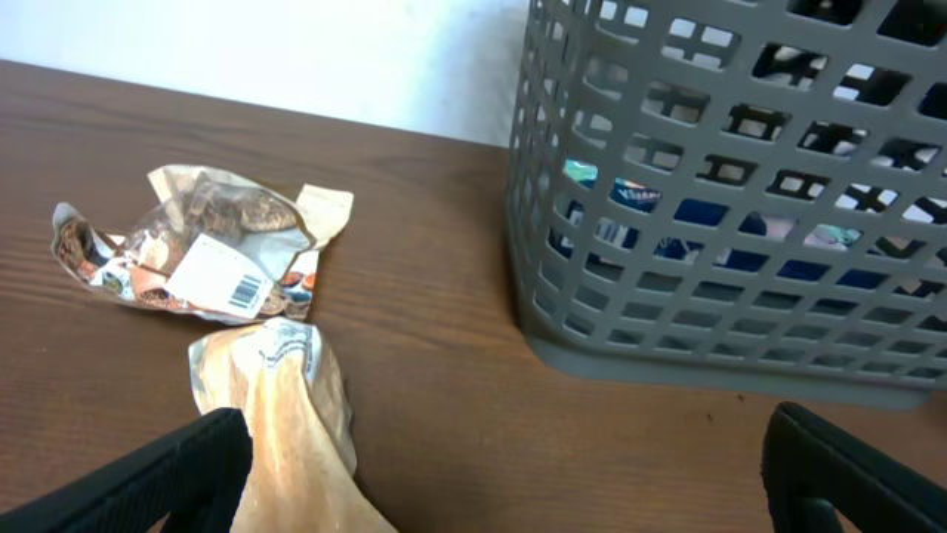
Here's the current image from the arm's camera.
Query: How far do the arm's fingertips sit from the pale tan packet at (264, 364)? Tell me briefly.
Result: About 6.2in straight-line.
Query: How far do the arm's fingertips sit from the barcode label at (218, 280)? Tell me briefly.
Result: About 9.1in straight-line.
